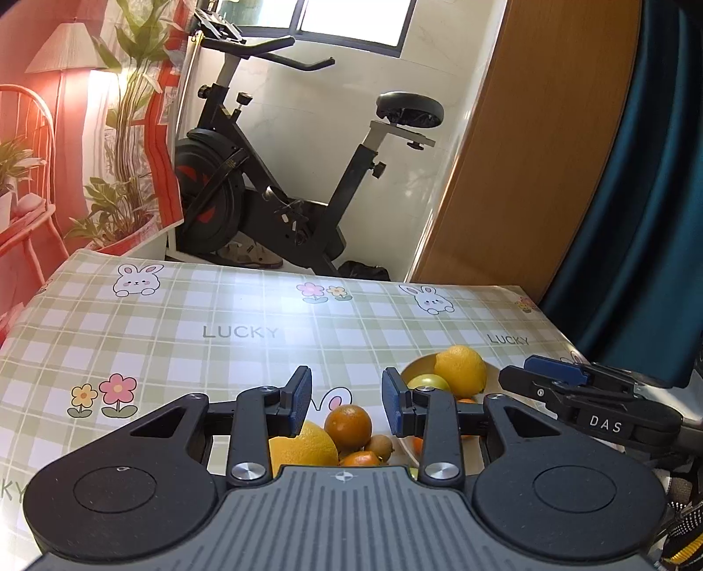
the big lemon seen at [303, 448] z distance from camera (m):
0.218
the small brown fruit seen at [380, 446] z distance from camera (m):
0.262
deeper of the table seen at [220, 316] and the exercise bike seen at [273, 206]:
exercise bike
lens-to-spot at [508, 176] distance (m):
0.569
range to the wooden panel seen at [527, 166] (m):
0.546
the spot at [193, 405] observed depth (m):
0.086
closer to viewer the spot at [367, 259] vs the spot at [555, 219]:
spot at [555, 219]
